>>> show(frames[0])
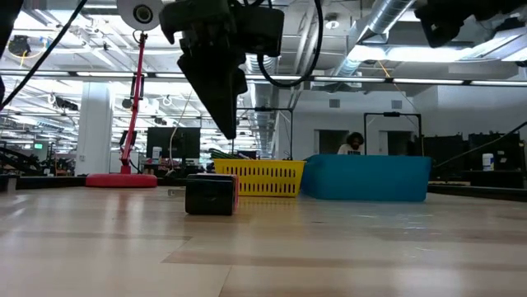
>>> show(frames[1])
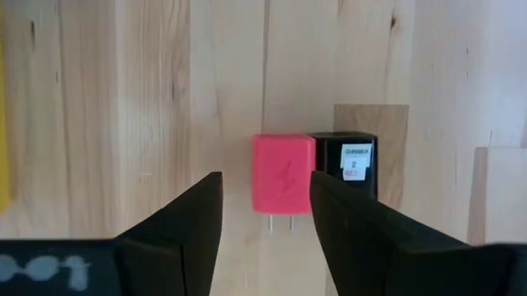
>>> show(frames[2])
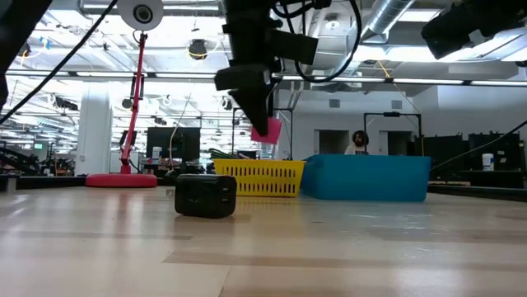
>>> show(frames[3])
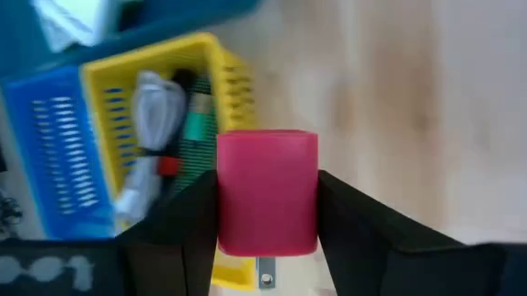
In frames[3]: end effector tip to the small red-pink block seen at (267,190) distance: 0.8 inches
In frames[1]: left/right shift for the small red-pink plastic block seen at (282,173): right: 0.4 inches
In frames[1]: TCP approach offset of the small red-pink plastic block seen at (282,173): 1.5 inches
